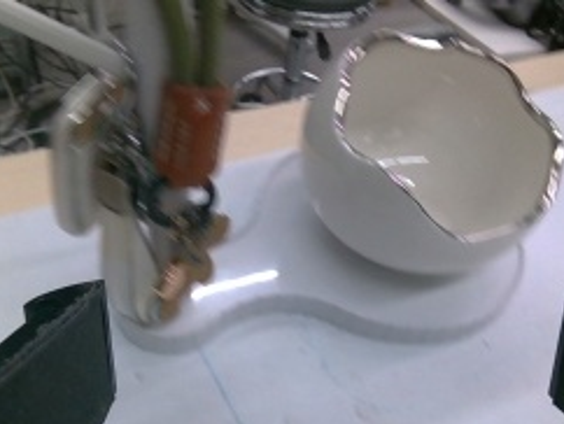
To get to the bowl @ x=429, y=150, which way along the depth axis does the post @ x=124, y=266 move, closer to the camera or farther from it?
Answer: Farther.
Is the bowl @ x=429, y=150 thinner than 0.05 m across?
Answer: No.
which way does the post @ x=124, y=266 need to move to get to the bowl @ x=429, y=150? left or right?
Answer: Right.
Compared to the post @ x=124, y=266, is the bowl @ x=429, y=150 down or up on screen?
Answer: Up.
